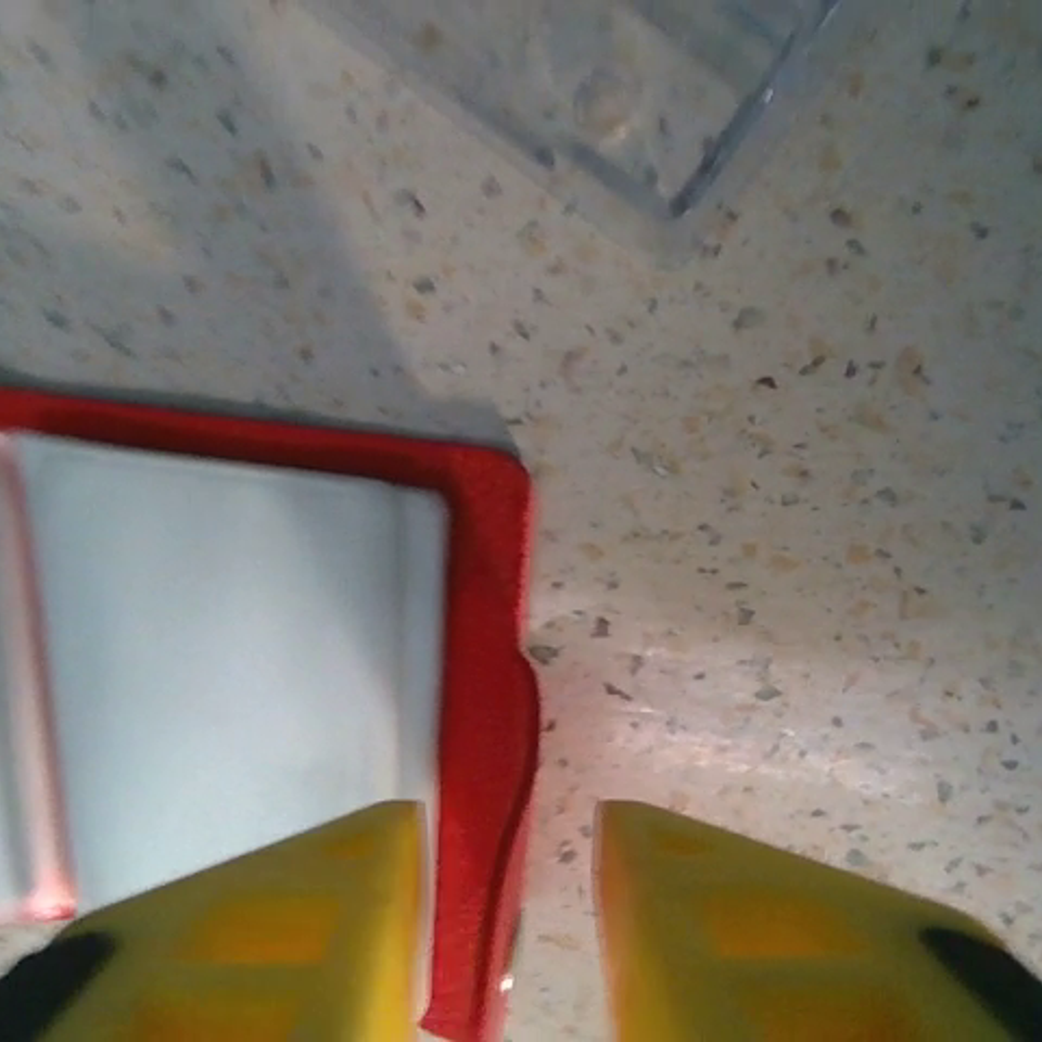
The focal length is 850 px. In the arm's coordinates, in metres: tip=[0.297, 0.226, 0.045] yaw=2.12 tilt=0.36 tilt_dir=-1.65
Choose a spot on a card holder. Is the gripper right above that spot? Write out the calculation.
Card holder: pixel (213, 652)
Where the gripper would land: (579, 705)
Error right in the image ~ -0.058 m
Error up in the image ~ 0.004 m
Image right, in the arm's axes = (cos(yaw), sin(yaw)) = (cos(2.12), sin(2.12)) = (-0.522, 0.853)
Image up, in the arm's axes = (-sin(yaw), cos(yaw)) = (-0.853, -0.522)
Move = error right * image right + error up * image up = -0.058 * (-0.522, 0.853) + 0.004 * (-0.853, -0.522) = (0.027, -0.052) m
Goal = tip + move = (0.297, 0.226) + (0.027, -0.052) = (0.324, 0.174) m
Length of the move = sqrt(0.027**2 + (-0.052)**2) = 0.059 m
Lined up (within 0.02 m)? 0.059 >= 0.02, so no
